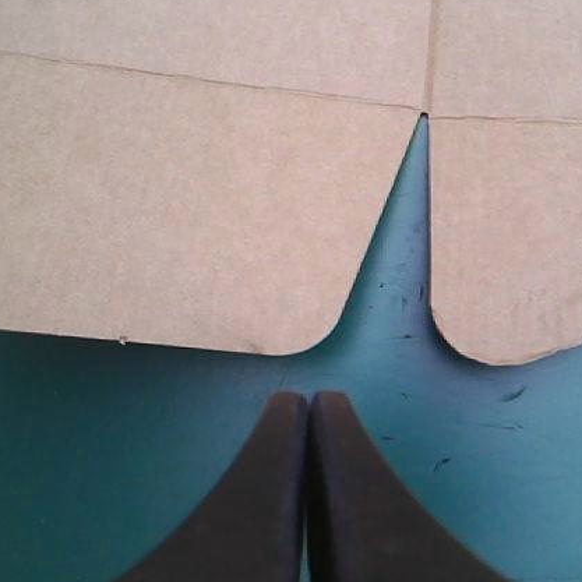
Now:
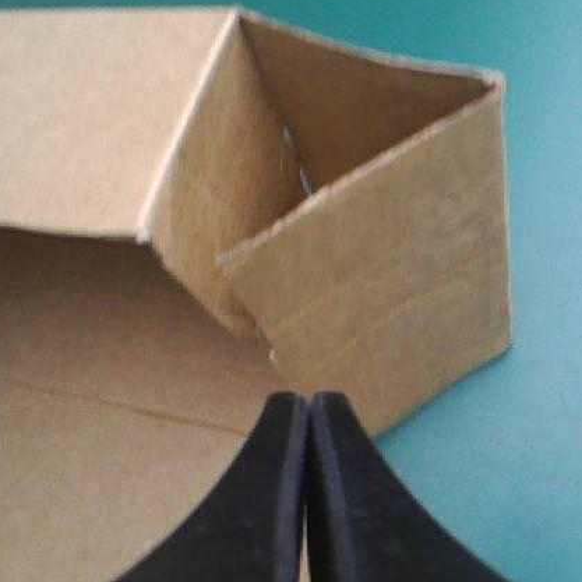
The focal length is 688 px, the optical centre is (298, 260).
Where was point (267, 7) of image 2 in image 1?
out of view
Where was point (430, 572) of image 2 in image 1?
on the gripper
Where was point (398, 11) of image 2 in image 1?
out of view
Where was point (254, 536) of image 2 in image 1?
on the gripper
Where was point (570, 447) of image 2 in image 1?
out of view
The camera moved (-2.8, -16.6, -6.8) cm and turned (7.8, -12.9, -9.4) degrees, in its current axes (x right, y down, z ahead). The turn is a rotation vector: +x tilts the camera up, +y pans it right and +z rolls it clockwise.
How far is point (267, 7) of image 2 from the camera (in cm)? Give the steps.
Match in image 1: out of view, so can't triangulate
Depth: about 49.4 cm
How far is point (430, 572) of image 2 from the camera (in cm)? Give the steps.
Match in image 1: it moves with the camera, so can't triangulate
Depth: about 6.9 cm
